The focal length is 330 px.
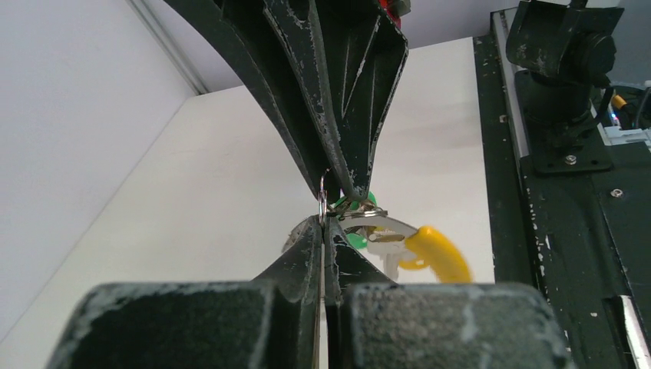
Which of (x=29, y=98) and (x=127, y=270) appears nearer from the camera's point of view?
(x=127, y=270)

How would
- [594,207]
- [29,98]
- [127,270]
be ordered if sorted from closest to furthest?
[594,207] → [127,270] → [29,98]

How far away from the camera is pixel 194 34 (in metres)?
0.797

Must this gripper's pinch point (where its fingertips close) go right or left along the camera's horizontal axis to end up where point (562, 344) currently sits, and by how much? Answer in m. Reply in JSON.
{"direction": "right", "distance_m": 0.024}

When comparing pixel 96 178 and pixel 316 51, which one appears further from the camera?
pixel 96 178

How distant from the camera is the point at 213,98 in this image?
0.817 m

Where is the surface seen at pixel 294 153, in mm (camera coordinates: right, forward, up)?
(-15, 147, 15)

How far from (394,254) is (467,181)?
0.268 meters

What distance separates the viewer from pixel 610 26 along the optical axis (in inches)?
12.09

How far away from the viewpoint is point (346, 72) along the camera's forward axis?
142 millimetres

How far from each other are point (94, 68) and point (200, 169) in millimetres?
313

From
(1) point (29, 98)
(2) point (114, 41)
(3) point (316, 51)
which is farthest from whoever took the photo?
(2) point (114, 41)

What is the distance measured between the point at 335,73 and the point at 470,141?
1.176ft

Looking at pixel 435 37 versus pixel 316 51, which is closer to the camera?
pixel 316 51

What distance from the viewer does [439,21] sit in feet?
2.140

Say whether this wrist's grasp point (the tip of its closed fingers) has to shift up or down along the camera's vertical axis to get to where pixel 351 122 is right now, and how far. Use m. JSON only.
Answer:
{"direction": "up", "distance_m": 0.045}

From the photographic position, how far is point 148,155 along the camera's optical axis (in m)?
0.743

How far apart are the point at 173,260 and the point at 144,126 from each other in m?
0.413

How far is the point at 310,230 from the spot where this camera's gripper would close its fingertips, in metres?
0.025

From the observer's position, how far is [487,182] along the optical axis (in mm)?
397

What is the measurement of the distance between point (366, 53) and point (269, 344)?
134 millimetres

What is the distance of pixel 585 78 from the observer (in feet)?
1.057

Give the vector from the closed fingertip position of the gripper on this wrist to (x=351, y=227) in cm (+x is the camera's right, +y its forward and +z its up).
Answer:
(1.3, 0.7, -0.2)

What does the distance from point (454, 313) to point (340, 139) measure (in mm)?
108

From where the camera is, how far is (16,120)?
546 mm

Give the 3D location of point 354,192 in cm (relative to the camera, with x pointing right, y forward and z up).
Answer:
(1.1, 14.1, -0.2)

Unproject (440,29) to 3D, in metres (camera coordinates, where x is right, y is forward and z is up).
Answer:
(0.226, 0.663, 0.317)
